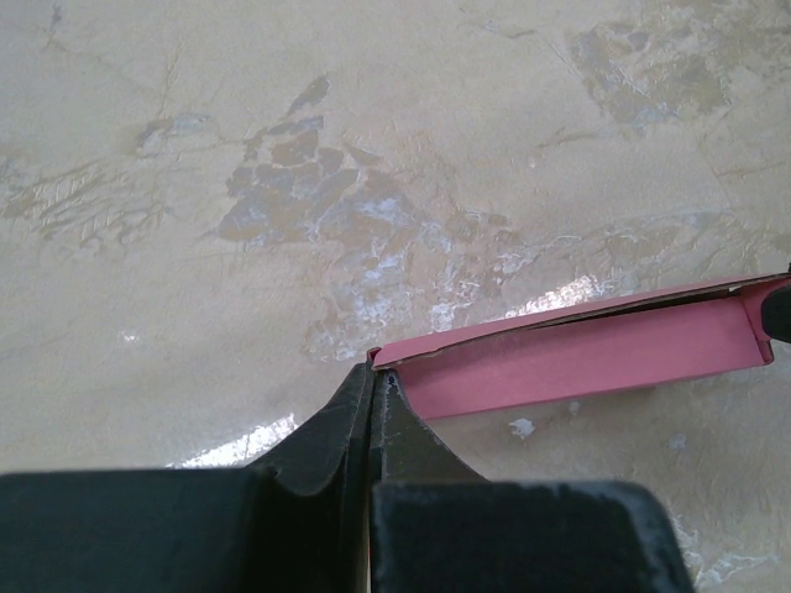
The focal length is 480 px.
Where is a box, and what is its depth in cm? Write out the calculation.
Location: (593, 358)
Endpoints: (578, 306), (592, 394)
Size in the image = √((592 − 578)² + (394 − 306)²) = 89 px
Physical size ≈ 2.7 cm
Distance = focal length × physical size ÷ size in the image = 480 × 2.7 ÷ 89 = 14.6 cm
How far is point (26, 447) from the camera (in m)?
0.231
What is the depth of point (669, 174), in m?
0.260
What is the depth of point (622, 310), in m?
0.152
